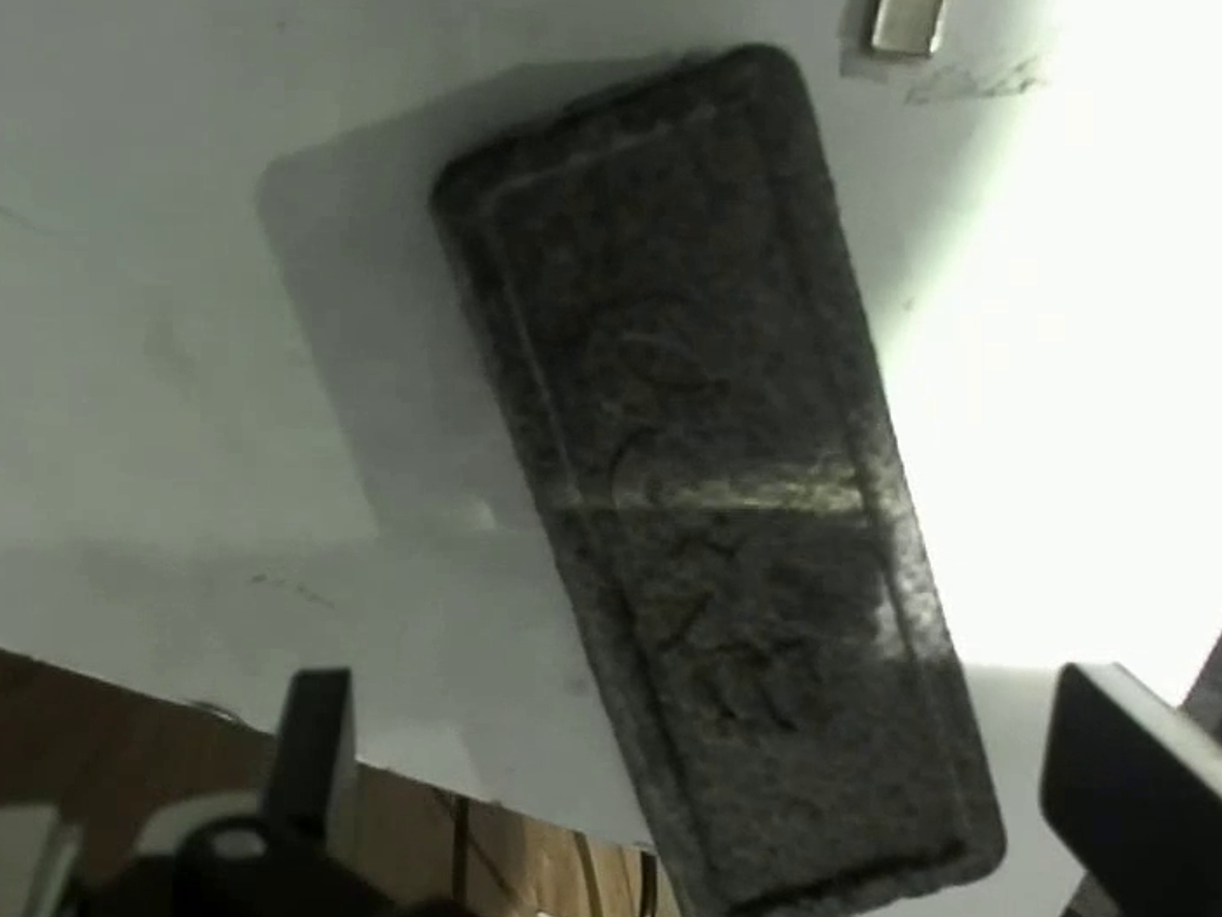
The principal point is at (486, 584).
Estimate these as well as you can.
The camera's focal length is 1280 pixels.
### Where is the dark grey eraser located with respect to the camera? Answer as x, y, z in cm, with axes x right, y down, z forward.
[3.6, -1.6, 19.7]

